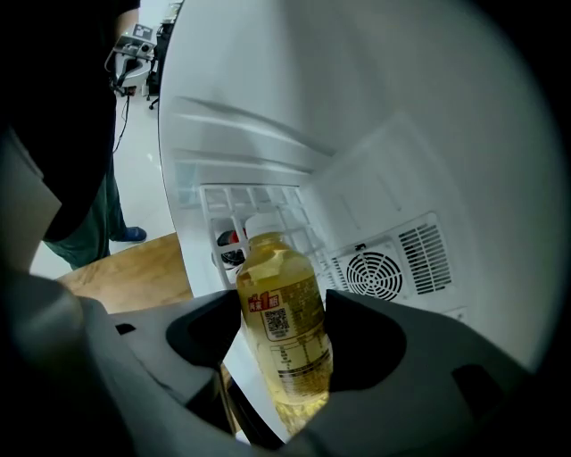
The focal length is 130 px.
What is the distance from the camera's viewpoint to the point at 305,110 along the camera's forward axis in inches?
3.64

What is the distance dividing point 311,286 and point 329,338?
4.0cm

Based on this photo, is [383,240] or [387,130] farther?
[383,240]

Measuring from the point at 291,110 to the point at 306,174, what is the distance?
0.103 m

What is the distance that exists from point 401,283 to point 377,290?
0.121 feet

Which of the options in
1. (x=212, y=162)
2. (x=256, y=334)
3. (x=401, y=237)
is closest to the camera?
(x=256, y=334)

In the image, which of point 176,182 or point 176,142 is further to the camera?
point 176,182

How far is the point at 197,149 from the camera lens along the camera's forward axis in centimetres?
9.4

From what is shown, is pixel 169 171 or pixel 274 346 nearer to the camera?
pixel 274 346

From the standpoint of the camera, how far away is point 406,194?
0.430ft

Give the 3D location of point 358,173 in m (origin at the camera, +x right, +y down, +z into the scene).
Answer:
(0.105, -0.071, 0.168)

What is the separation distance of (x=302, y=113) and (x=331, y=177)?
0.385 feet

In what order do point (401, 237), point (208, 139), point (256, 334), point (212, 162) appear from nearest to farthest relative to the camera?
point (256, 334), point (208, 139), point (212, 162), point (401, 237)

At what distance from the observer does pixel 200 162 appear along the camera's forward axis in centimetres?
10.7

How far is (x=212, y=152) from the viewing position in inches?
4.05

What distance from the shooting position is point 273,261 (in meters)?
0.077

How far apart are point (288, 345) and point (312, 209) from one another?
18.8 centimetres

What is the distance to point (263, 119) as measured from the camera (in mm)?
91

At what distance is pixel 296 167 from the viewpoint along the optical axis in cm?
16.6

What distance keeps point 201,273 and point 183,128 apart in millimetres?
291

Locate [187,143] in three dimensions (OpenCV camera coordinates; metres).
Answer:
(-0.076, -0.064, 0.084)

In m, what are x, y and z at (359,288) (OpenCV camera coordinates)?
(0.122, 0.105, 0.188)

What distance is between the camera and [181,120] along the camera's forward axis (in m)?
0.066
